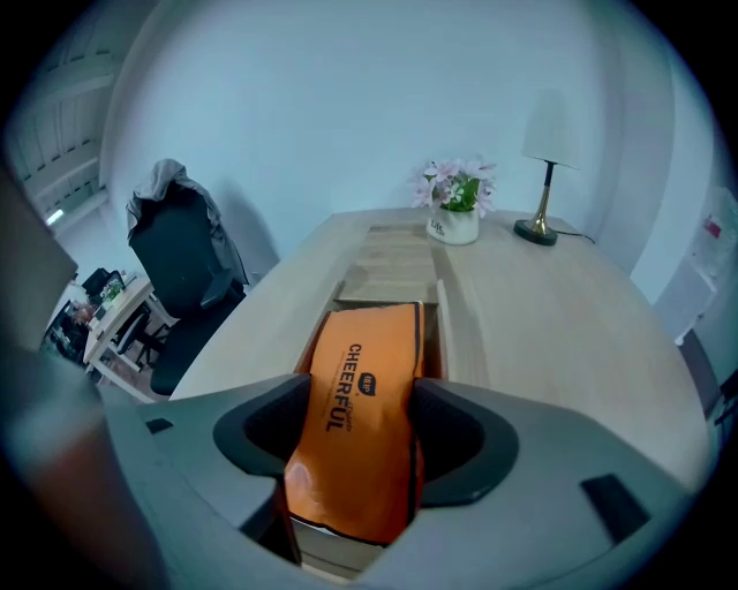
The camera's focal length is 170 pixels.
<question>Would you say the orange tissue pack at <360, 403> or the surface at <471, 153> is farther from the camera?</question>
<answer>That's the surface at <471, 153>.</answer>
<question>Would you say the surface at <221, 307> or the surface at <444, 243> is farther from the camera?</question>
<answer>That's the surface at <221, 307>.</answer>
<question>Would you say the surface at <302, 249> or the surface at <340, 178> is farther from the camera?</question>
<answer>That's the surface at <340, 178>.</answer>
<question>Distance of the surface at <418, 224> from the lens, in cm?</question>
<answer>The surface at <418, 224> sits about 32 centimetres away.</answer>
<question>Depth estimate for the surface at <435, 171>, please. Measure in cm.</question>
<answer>The camera is 28 centimetres from the surface at <435, 171>.</answer>
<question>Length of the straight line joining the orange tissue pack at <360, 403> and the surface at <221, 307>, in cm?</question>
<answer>Close to 86 centimetres.</answer>
